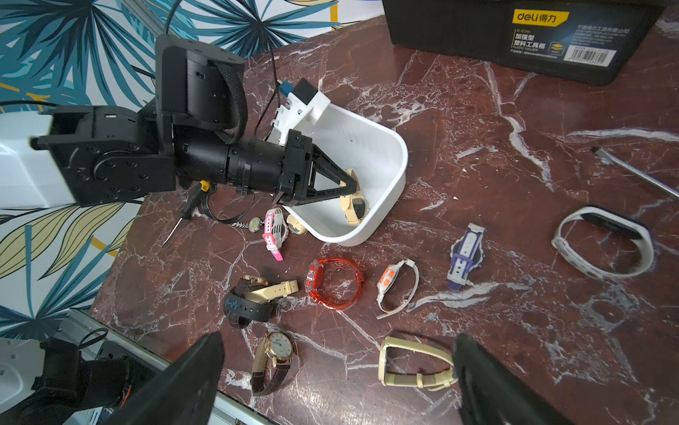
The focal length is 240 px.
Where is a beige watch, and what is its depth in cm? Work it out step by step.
Position in the image: (432, 381)
Edges: (416, 387), (421, 343)
Apparent span = √((421 - 416)² + (387 - 343)²) = 44 px
Actual span ≈ 4.9 cm
Depth = focal length × actual span / apparent span = 240 × 4.9 / 44 = 26.7 cm
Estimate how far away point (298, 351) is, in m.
0.322
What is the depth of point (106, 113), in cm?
21.4
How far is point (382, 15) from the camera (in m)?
0.519
